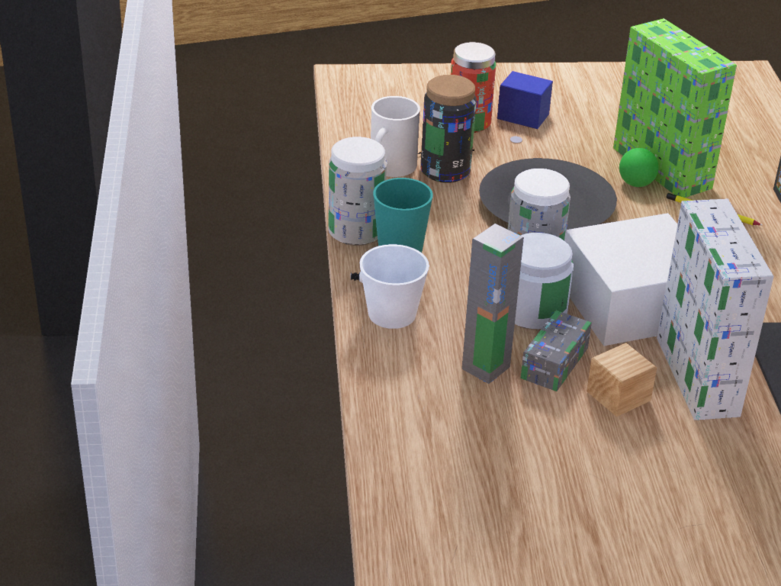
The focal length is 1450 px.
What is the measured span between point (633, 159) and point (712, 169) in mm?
118

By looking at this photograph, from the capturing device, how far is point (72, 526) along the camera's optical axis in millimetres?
2698

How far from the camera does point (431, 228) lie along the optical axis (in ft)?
6.59

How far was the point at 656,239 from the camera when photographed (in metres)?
1.85

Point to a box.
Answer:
[713,308]

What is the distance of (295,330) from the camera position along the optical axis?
319.0cm

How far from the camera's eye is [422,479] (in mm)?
1611

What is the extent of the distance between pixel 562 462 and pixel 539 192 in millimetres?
383

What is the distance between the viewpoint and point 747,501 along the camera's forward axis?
160.0cm

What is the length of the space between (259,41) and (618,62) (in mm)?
2049

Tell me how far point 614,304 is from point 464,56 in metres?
0.56

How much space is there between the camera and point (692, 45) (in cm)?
203.7

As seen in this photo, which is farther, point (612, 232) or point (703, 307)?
point (612, 232)

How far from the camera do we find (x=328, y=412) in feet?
9.77

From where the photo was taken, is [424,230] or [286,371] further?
[286,371]

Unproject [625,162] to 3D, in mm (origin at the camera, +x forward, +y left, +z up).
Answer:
(2086, -339, 187)

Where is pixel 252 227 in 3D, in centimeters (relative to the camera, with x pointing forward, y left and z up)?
(350.6, 33.3, 15.8)

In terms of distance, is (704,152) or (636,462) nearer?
(636,462)
